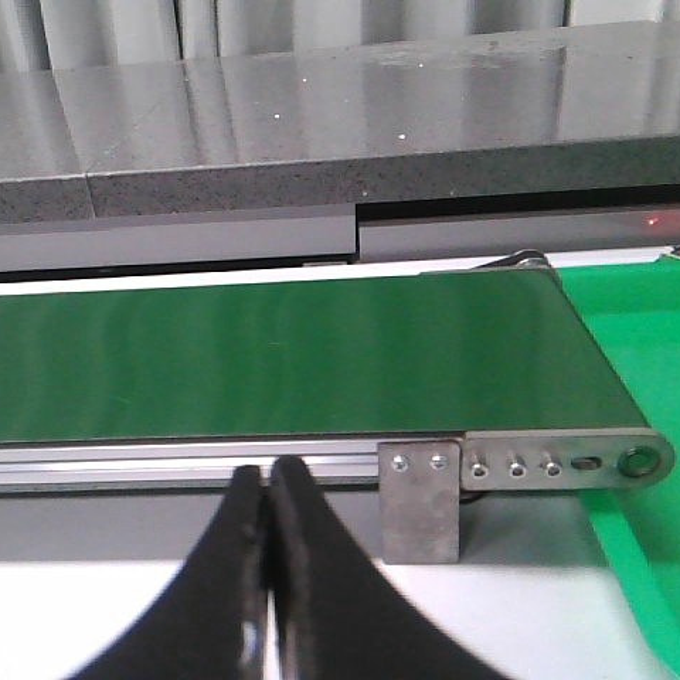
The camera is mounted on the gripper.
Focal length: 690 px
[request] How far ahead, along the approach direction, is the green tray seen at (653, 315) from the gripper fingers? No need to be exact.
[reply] The green tray seen at (653, 315): 34 centimeters.
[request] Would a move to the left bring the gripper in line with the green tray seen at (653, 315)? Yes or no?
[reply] no
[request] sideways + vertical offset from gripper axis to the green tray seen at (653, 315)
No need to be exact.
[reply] Move 26 centimeters to the right and 9 centimeters down.
